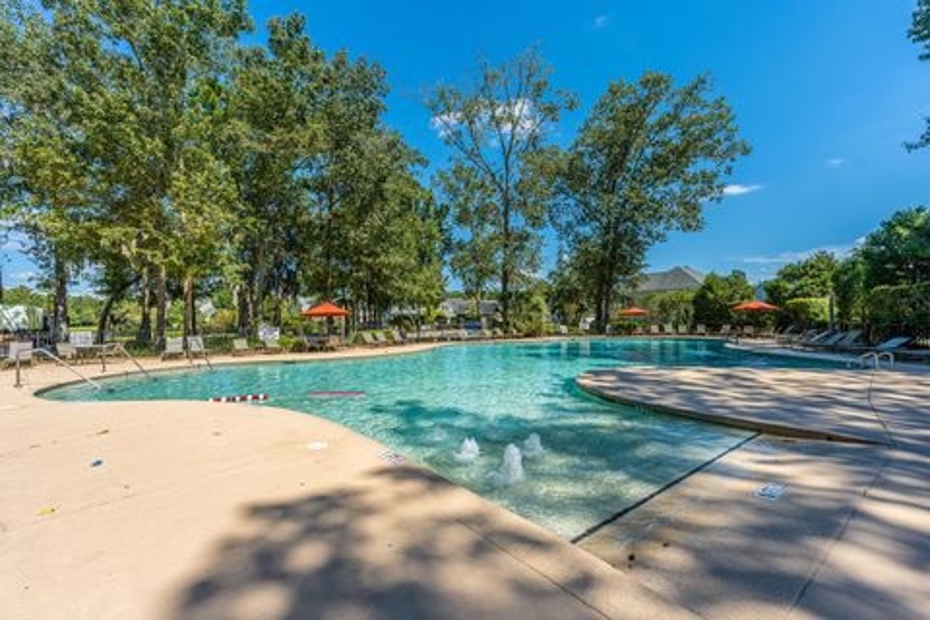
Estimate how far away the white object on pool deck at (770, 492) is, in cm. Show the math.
Edges: (756, 490), (785, 492)
Physical span ≈ 22.6 cm
Apparent span = sqrt((785 - 756)^2 + (492 - 490)^2) = 29 px
Focal length ≈ 380 px
Distance from the camera = focal length * physical span / apparent span = 380 * 22.6 / 29 = 296.1 cm
